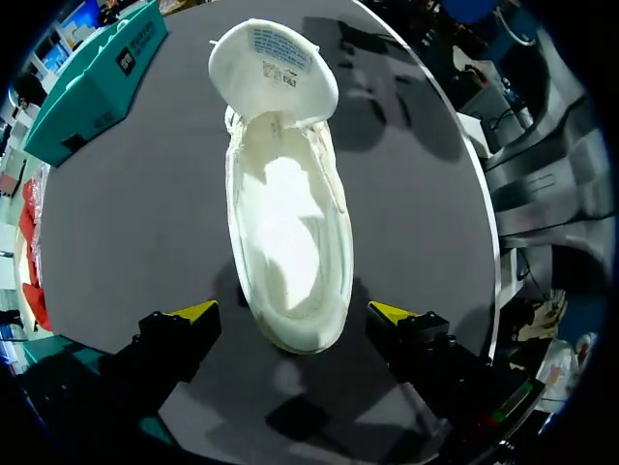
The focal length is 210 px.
The spot at pixel 428,119 appears at a camera distance of twenty-six centimetres.
The straight-line distance between the spot at pixel 348,187 and the spot at pixel 371,85 is twenty centimetres.
As far as I can tell, the spot at pixel 348,187 is twenty-three centimetres from the camera.
The spot at pixel 204,361 appears at a camera distance of nineteen centimetres.
